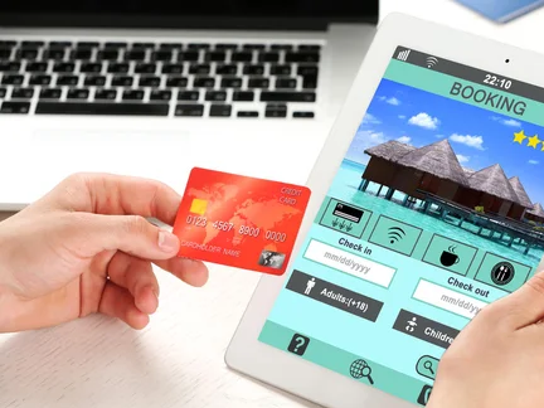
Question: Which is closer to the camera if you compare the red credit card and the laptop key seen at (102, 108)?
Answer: red credit card

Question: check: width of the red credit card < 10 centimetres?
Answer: yes

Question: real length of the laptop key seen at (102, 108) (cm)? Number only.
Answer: 10.3

